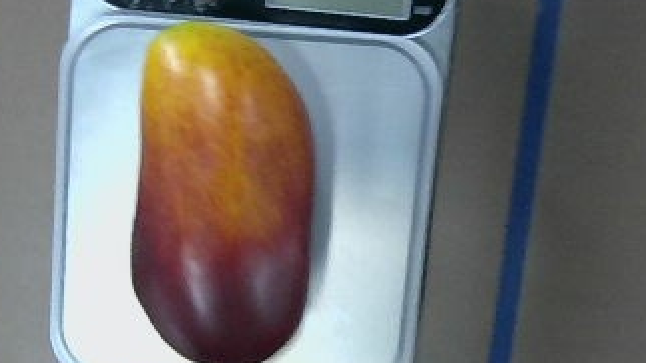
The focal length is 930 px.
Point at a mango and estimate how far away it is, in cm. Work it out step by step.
Position in the image: (222, 226)
Edge pixels: (136, 194), (311, 205)
Apparent size = √((311 − 136)² + (205 − 194)²) = 175 px
Real size ≈ 5.9 cm
Depth = focal length × real size / apparent size = 930 × 5.9 / 175 = 31.4 cm
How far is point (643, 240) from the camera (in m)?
0.402
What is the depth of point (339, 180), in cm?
36.7
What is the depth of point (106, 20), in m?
0.345
